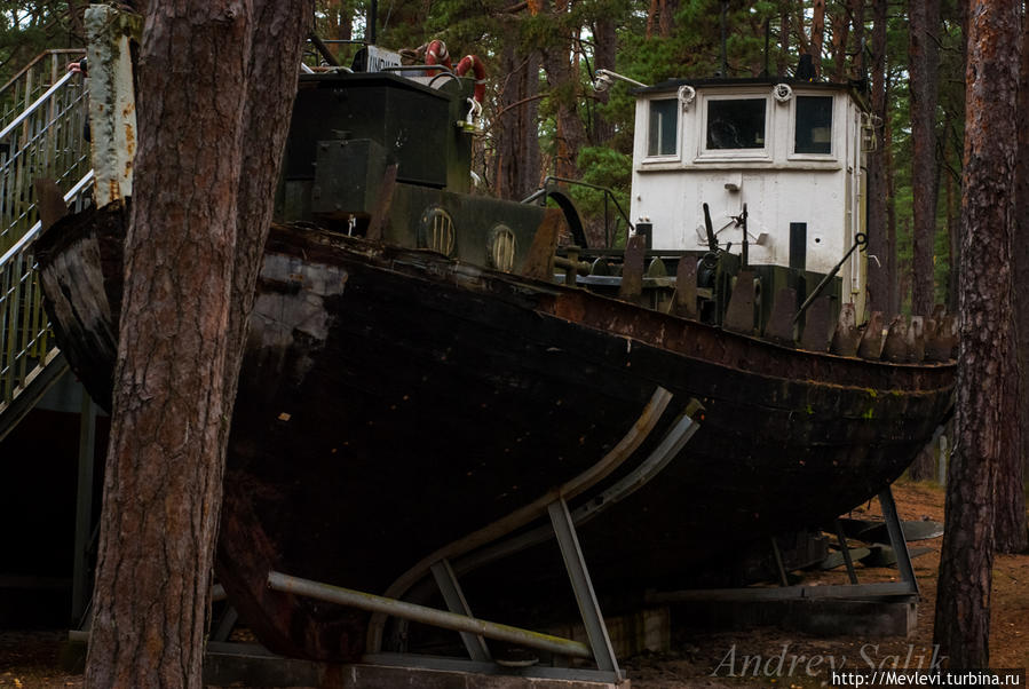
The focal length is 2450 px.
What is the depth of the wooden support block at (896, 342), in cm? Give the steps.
Endpoints: (898, 316), (895, 362)
True size: about 36.1 cm
Size in the image = sqrt((898 - 895)^2 + (362 - 316)^2) = 46 px
Depth = focal length * true size / size in the image = 2450 * 36.1 / 46 = 1922.7 cm
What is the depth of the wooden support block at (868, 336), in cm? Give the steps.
Endpoints: (877, 312), (867, 359)
True size: about 35.5 cm
Size in the image = sqrt((877 - 867)^2 + (359 - 312)^2) = 48 px
Depth = focal length * true size / size in the image = 2450 * 35.5 / 48 = 1812.0 cm
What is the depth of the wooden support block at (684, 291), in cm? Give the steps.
Endpoints: (685, 255), (687, 318)
True size: about 35.7 cm
Size in the image = sqrt((687 - 685)^2 + (318 - 255)^2) = 63 px
Depth = focal length * true size / size in the image = 2450 * 35.7 / 63 = 1388.3 cm
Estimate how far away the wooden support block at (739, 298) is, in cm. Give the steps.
Endpoints: (750, 271), (737, 332)
True size: about 36.7 cm
Size in the image = sqrt((750 - 737)^2 + (332 - 271)^2) = 62 px
Depth = focal length * true size / size in the image = 2450 * 36.7 / 62 = 1450.2 cm
